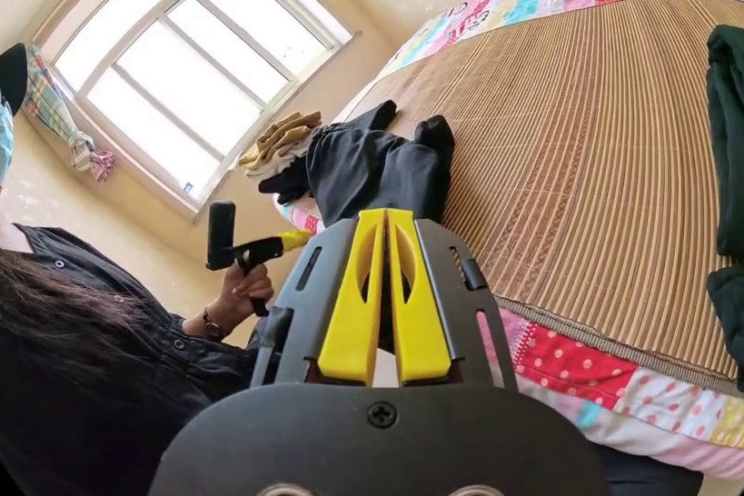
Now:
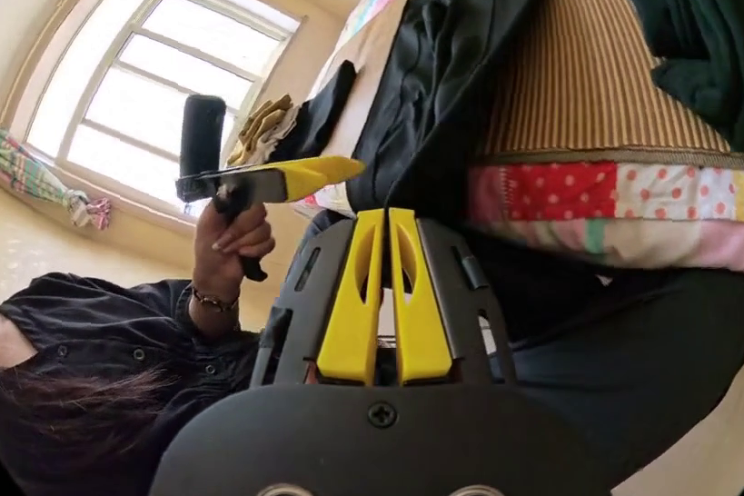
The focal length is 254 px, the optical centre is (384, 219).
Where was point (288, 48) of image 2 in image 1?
[333, 58]
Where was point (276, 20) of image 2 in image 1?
[330, 26]
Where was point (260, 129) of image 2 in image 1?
[280, 141]
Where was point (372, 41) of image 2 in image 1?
[419, 83]
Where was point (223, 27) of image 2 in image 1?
[276, 17]
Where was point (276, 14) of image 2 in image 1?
[332, 20]
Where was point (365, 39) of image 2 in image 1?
[412, 78]
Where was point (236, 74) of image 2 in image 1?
[275, 67]
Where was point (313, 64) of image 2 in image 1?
[353, 84]
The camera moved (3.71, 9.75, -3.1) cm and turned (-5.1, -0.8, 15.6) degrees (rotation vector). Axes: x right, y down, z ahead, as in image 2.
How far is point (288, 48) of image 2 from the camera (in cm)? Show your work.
Match in image 1: (333, 58)
Lens distortion: too large to triangulate
Estimated depth ≈ 170.7 cm
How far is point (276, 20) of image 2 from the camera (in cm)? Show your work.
Match in image 1: (330, 26)
Lens distortion: too large to triangulate
Estimated depth ≈ 174.0 cm
